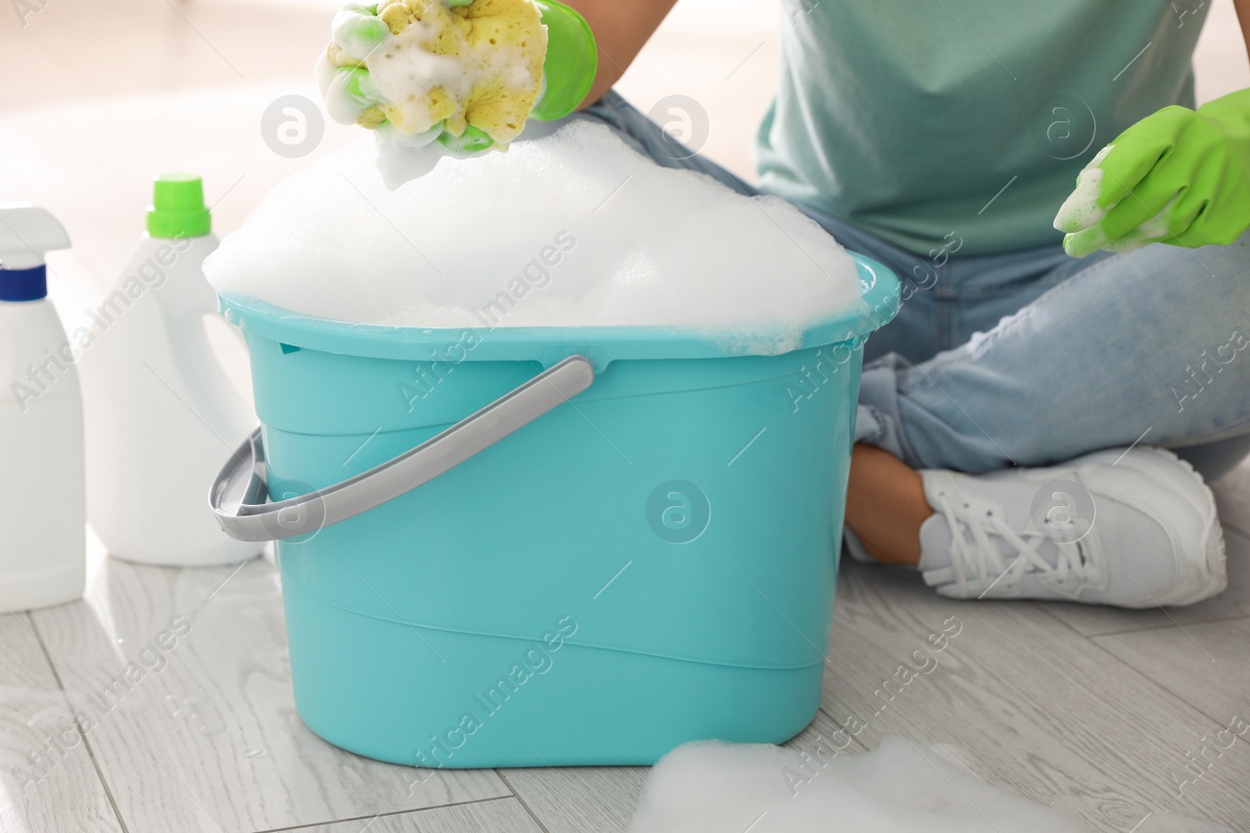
Question: Not the length, the width: how wide is the turquoise plastic bucket? Reply in plain English.
Answer: From the image, the width of the turquoise plastic bucket is estimated at 0.31 metres.

Question: Confirm or deny: the white sneaker is wider than 0.04 metres. Answer yes or no.
Answer: yes

Question: Please report the distance between the lens and the grey handle grip. Reply in plain English.
Answer: Along the camera's viewing axis, the grey handle grip is 1.19 metres out.

Question: How far apart, point to point, are the yellow sponge near (x=457, y=63) and the white spray bottle near (x=13, y=435)? Reply in plain English.
Answer: Between the yellow sponge near (x=457, y=63) and the white spray bottle near (x=13, y=435), the distance is 0.45 metres.

